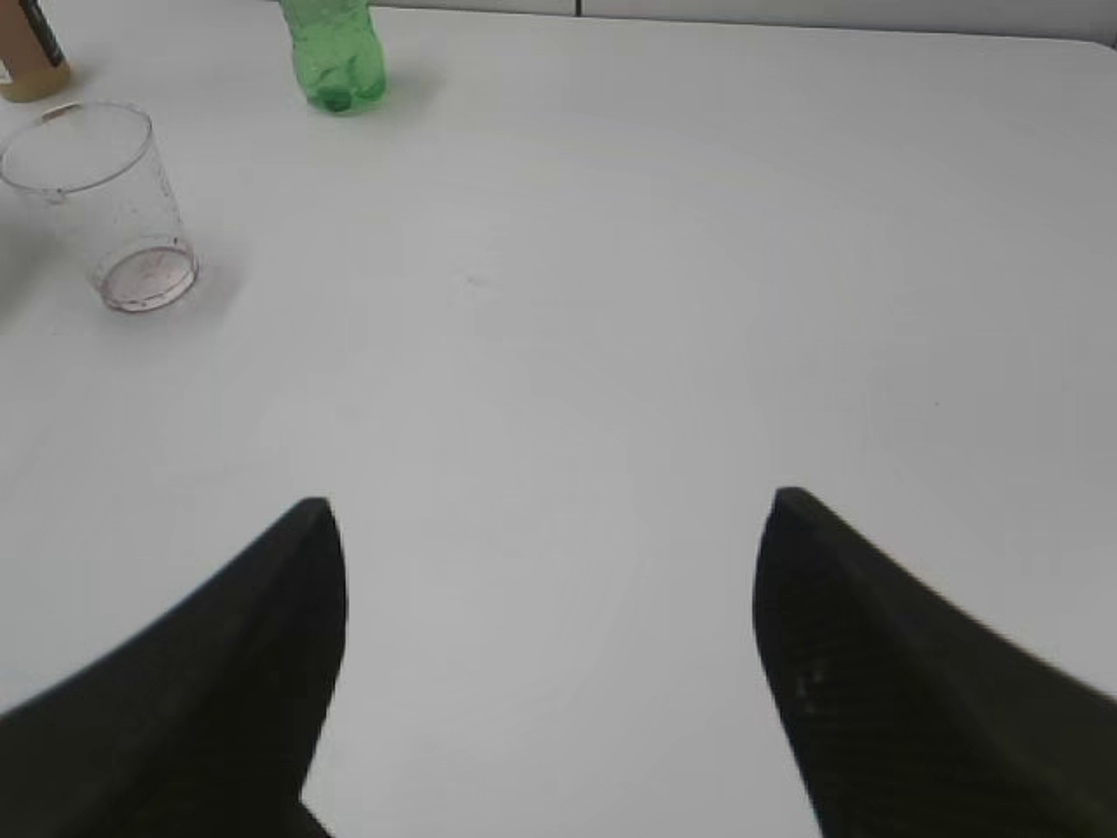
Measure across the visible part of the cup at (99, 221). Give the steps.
Physical span ≈ 11.0 cm
Opposite edges: (60, 105), (130, 312)
Span in the image = √((130 - 60)² + (312 - 105)²) = 219 px
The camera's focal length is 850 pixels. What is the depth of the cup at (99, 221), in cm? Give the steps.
Distance = focal length · physical span / span in the image = 850 · 11.0 / 219 = 42.7 cm
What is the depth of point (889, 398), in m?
0.414
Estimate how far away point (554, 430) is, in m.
0.411
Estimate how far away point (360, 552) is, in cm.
37.4
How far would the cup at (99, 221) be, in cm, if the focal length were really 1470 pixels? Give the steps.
Distance = focal length · physical span / span in the image = 1470 · 11.0 / 219 = 73.8 cm
